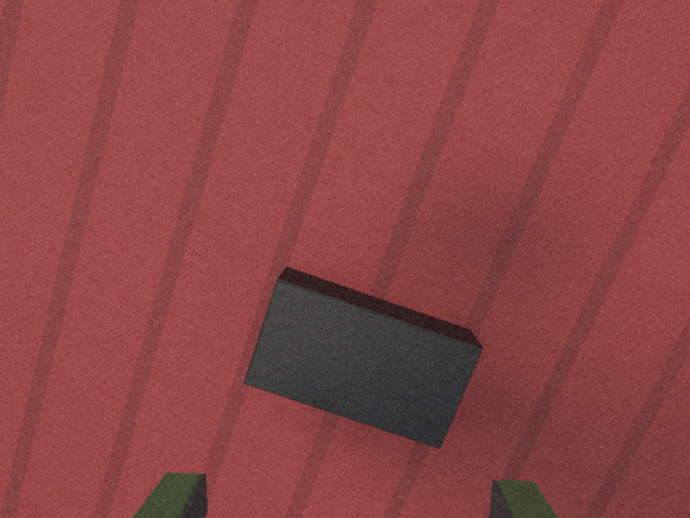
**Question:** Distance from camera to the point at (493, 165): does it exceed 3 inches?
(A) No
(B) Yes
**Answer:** (B)

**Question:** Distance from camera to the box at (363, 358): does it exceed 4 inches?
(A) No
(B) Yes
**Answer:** (B)

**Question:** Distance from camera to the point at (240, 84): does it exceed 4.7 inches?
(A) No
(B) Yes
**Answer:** (B)

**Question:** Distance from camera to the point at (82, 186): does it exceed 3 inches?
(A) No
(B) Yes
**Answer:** (B)

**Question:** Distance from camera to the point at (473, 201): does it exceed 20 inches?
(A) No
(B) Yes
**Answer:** (A)

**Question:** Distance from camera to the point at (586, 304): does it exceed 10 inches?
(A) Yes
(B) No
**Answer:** (B)

